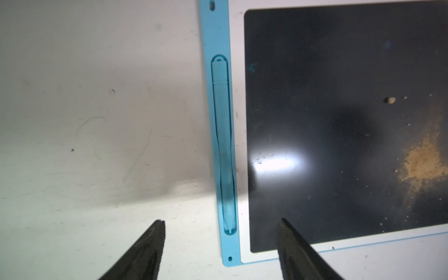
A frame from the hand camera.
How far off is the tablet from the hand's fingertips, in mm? Approx. 114 mm.
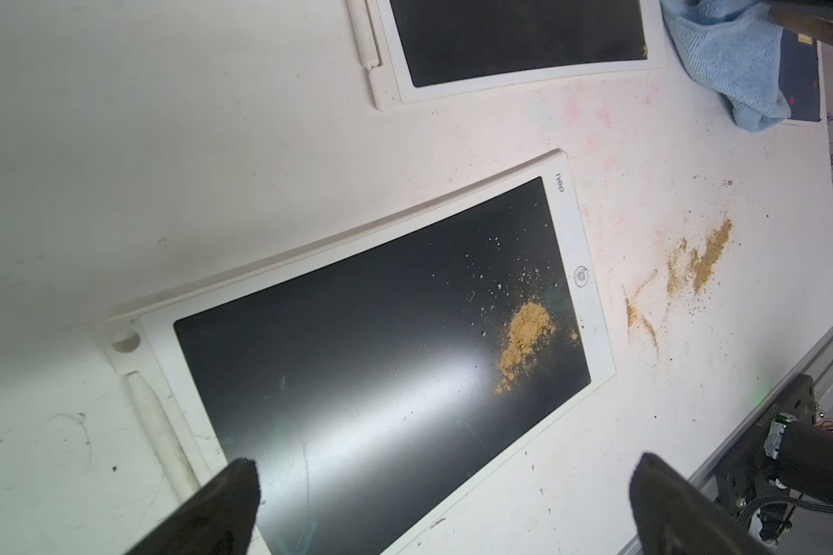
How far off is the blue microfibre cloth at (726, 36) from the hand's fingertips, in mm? Approx. 378 mm.
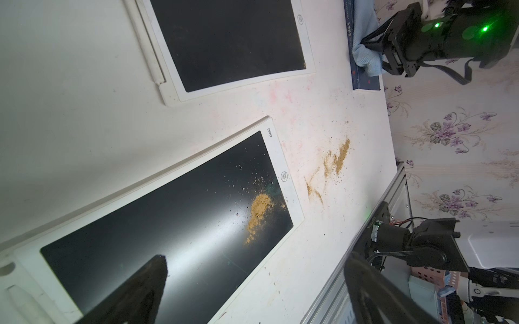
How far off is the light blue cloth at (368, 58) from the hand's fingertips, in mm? Approx. 442 mm.
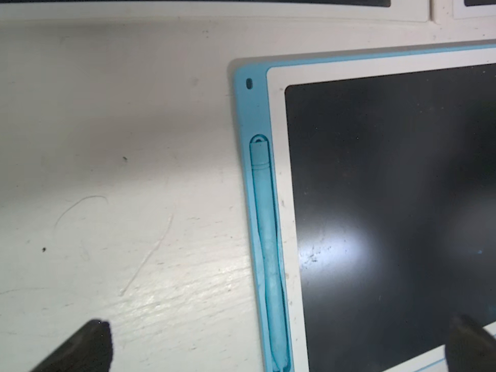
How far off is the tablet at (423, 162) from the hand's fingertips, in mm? Approx. 150 mm.
